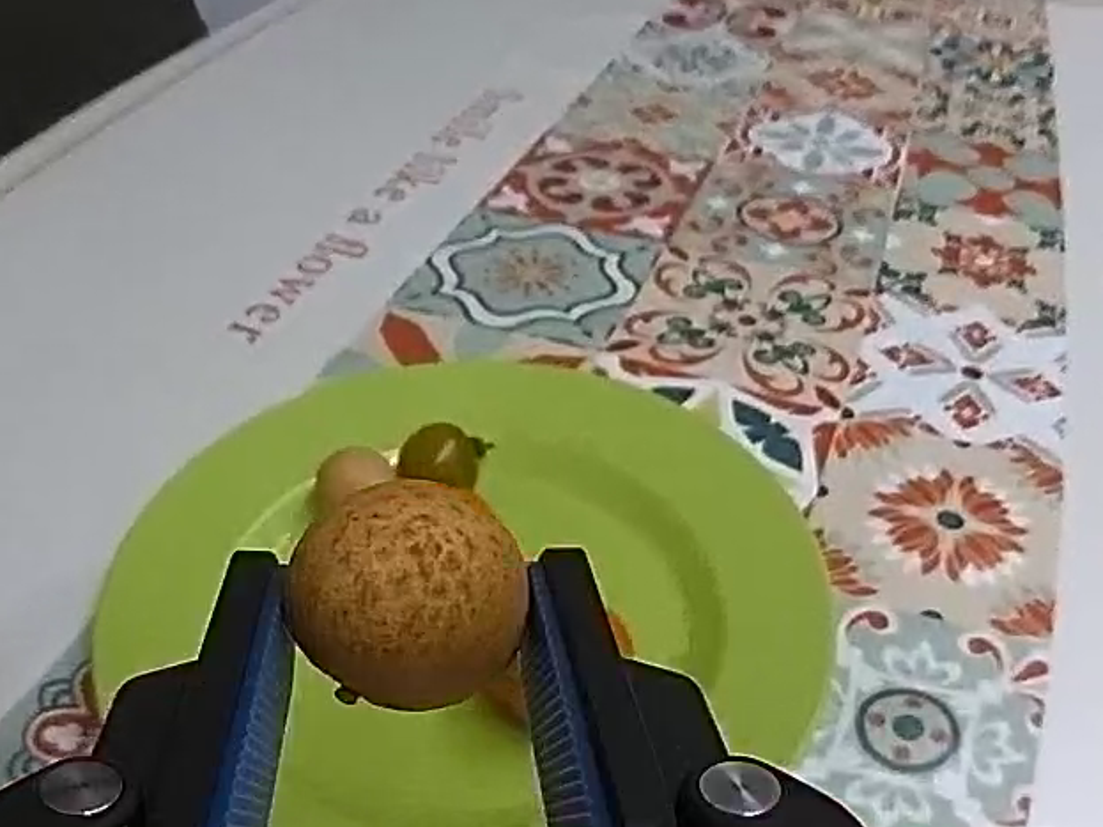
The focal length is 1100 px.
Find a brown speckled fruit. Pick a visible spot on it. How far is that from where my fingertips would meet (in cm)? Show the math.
Where the fingertips would meet: at (415, 587), depth: about 12.9 cm
Brown speckled fruit: at (413, 581), depth: about 10.3 cm
Forward = object depth - fingertip depth = 10.3 - 12.9 = -2.6 cm
Right of the fingertips: about 0.0 cm
Down from the fingertips: about -0.8 cm
Total distance = sqrt(forward^2 + right^2 + down^2) = sqrt((-2.6)^2 + 0.0^2 + (-0.8)^2) = 2.7 cm
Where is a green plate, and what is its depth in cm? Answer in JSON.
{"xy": [404, 820], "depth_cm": 25.9}
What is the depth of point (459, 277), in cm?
48.3
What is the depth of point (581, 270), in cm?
48.1
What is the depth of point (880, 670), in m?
0.289
